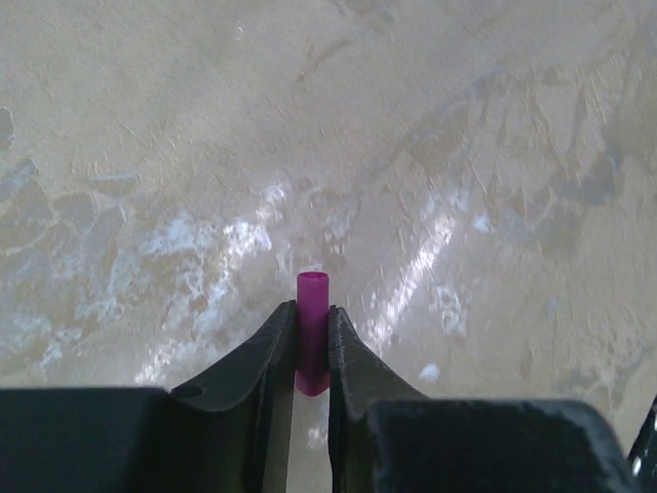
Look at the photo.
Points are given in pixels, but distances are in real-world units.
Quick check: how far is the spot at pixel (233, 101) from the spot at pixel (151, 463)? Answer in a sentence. Going straight from the spot at pixel (233, 101) to the spot at pixel (151, 463) covers 17.9 cm.
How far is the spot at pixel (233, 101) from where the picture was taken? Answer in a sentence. The estimated depth of the spot at pixel (233, 101) from the camera is 18.8 cm.
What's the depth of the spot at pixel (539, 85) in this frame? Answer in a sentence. From where the picture was taken, the spot at pixel (539, 85) is about 21.0 cm away.
